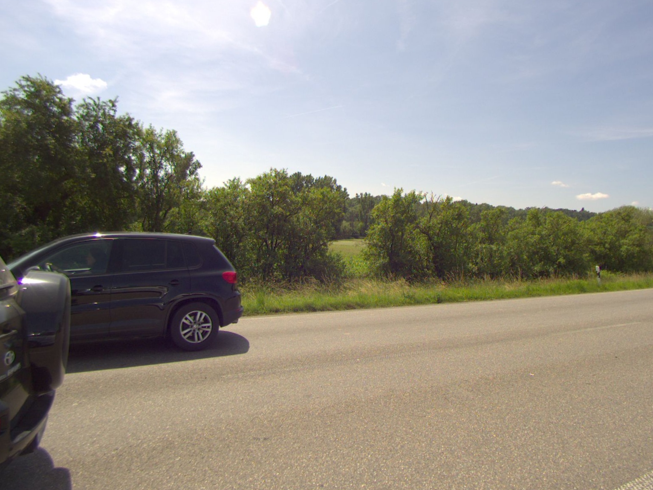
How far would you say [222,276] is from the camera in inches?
242

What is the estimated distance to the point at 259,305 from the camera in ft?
21.4

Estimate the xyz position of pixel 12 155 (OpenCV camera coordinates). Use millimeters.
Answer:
(-10324, -2844, 13876)

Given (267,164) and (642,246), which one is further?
(642,246)

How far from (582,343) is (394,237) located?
16.3 m

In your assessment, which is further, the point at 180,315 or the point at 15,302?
the point at 180,315

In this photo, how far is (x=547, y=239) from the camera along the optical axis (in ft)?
95.1

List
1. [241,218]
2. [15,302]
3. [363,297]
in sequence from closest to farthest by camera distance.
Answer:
[15,302]
[363,297]
[241,218]

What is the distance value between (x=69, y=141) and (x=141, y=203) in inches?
141

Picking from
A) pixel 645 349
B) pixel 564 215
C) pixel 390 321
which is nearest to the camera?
pixel 645 349

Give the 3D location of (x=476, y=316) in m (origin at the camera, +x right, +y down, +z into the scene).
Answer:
(3.27, 1.50, 9.10)

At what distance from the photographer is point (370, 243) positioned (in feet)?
76.6

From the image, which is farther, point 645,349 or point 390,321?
point 390,321

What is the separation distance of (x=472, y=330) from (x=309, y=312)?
3438 mm

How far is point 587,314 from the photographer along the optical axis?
377 inches

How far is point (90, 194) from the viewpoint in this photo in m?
17.4

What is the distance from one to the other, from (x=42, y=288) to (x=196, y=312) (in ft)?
11.9

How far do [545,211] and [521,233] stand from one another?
5015 millimetres

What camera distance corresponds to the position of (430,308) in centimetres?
1039

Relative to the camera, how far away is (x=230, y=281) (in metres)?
6.19

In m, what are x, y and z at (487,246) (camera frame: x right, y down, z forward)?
(9.65, 0.09, 25.09)

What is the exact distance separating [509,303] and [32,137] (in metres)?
15.8

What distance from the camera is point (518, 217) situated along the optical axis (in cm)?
3002
